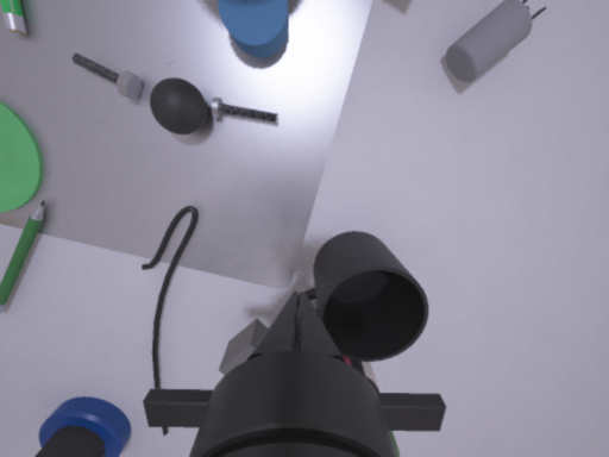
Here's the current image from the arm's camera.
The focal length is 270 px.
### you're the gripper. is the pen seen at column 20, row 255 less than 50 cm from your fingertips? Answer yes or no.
Yes

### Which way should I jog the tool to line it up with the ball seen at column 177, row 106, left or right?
Left, I think.

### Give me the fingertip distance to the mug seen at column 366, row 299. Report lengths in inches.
Approximately 5.4 in.

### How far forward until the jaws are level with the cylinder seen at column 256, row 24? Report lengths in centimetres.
8.4 cm forward.

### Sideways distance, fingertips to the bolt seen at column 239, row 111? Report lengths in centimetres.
Approximately 4.8 cm to the left.

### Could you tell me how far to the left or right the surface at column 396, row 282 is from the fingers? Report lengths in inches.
My estimate is 3.5 in to the right.

